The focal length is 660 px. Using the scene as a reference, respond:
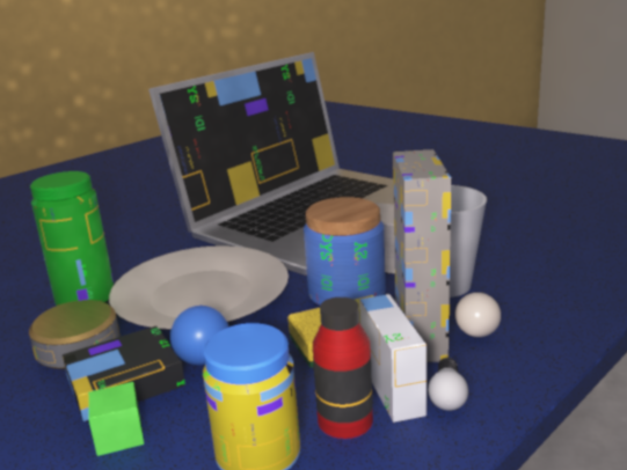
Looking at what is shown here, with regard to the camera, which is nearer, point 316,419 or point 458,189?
point 316,419

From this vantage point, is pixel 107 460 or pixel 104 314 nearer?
pixel 107 460

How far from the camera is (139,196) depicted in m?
1.118

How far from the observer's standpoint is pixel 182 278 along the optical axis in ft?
2.642

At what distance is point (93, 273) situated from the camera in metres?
0.736

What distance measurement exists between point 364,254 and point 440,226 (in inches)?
5.38

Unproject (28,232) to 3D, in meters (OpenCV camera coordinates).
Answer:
(-0.434, -0.004, 0.994)

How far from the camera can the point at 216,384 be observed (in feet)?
1.518

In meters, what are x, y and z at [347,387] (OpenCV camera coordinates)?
(0.026, 0.117, 0.510)

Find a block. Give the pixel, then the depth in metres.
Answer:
[115,418], 0.519 metres

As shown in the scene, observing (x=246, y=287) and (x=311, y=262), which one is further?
(x=246, y=287)

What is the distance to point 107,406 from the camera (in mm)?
524

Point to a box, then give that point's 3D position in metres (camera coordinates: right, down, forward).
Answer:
(395, 358), at (0.064, 0.097, 0.520)

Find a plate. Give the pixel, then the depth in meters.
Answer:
[198,283], 0.791 meters

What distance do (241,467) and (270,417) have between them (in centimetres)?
4.7

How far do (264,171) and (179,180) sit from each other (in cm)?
16.1

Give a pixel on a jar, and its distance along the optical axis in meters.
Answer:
(252, 402), 0.457 meters

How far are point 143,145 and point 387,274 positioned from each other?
0.835 meters

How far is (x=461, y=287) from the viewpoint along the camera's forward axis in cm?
72.9

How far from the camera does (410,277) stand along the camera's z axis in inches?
22.99

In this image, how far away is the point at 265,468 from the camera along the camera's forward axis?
0.481 metres
